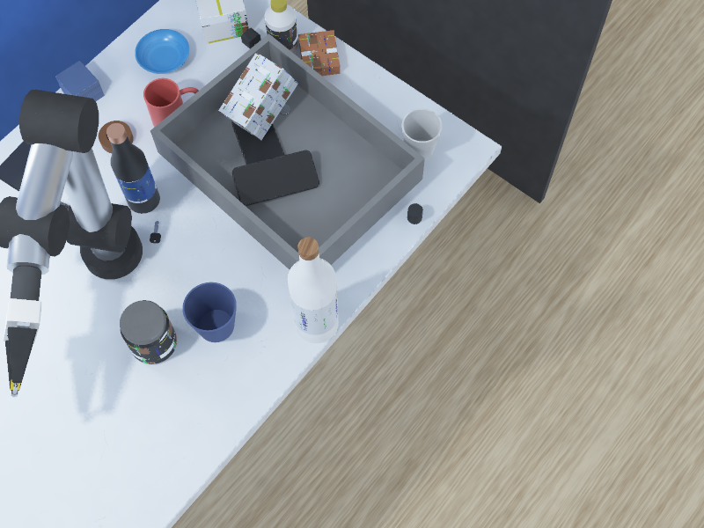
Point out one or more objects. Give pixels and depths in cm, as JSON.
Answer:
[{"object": "bowl", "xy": [162, 51], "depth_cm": 196.4}, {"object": "bottle", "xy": [313, 294], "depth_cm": 152.7}]

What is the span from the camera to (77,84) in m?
1.876

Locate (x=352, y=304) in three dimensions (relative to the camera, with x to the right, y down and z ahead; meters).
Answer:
(0.001, 0.070, 1.736)

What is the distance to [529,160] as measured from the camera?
2409 millimetres

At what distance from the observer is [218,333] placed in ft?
5.417

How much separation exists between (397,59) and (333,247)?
0.907m

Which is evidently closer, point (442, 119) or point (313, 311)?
point (313, 311)

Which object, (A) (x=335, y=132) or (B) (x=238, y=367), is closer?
(B) (x=238, y=367)

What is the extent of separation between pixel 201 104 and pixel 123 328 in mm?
480

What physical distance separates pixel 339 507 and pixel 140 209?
0.838 meters

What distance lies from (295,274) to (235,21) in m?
0.656

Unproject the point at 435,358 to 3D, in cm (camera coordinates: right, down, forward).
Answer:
(19.7, 22.4, 235.3)

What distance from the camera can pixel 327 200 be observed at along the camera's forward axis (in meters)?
1.820

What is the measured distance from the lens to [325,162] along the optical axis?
1.854 meters

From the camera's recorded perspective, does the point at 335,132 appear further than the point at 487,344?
No

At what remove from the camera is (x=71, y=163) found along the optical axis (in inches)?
58.37

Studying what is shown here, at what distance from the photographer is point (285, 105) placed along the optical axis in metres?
1.907

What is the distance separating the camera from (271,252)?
177.0 centimetres
